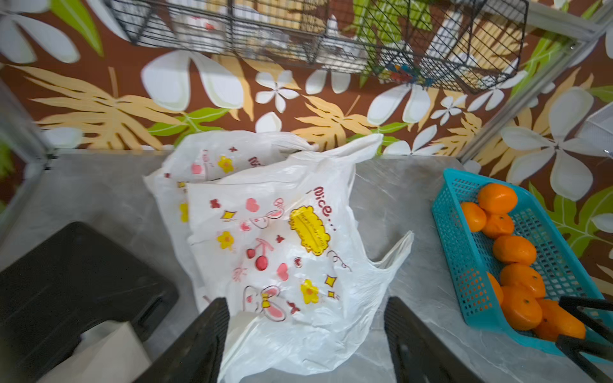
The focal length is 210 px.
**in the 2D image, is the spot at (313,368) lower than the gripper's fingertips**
Yes.

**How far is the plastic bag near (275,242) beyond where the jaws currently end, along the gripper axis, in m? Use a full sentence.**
Moving straight along its axis, the tool tip reaches the level of the plastic bag near (275,242) after 0.26 m.

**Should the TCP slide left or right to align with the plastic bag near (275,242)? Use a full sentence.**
With the gripper as reference, the plastic bag near (275,242) sits to the left.

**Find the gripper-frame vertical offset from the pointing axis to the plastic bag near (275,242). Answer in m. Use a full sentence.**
For the arm to point straight at the plastic bag near (275,242), its up/down shift in the tool frame is 0.18 m down.

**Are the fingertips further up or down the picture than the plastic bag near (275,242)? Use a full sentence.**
In the picture, the fingertips appear further down.

